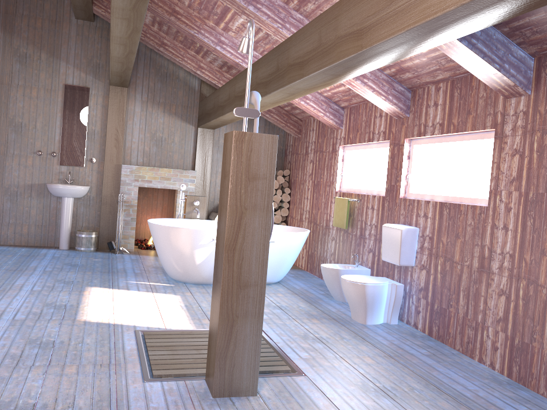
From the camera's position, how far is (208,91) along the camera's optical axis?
808 centimetres

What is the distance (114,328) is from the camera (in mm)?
3960

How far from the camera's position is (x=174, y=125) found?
8.04 metres

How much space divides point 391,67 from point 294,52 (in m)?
1.21

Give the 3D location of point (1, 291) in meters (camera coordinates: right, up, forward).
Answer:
(-2.52, -0.80, 4.75)

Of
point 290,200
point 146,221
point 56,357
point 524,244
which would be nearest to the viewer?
point 56,357

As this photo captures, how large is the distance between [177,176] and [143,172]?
20.7 inches

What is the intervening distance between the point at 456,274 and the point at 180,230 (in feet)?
9.29

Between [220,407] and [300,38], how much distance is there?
8.54 feet

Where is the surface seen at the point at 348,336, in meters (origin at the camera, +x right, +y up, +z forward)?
(0.62, -1.08, 4.23)

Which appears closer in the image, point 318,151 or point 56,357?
point 56,357

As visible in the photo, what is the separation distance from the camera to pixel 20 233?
7.46 m

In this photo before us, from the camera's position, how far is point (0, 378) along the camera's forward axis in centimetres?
286

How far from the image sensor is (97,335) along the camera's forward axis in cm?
373

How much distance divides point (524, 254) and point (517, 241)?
0.11m

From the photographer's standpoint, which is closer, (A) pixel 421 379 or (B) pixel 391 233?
(A) pixel 421 379

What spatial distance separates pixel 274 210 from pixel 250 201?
544 cm

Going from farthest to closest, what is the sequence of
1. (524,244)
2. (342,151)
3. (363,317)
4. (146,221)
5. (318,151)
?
(146,221), (318,151), (342,151), (363,317), (524,244)

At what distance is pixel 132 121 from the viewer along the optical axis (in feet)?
25.7

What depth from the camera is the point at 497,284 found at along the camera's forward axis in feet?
12.2

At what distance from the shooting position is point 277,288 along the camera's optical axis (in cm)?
591

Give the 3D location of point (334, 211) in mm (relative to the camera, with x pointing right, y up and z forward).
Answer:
(747, -78, 6291)

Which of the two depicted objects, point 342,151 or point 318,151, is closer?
point 342,151
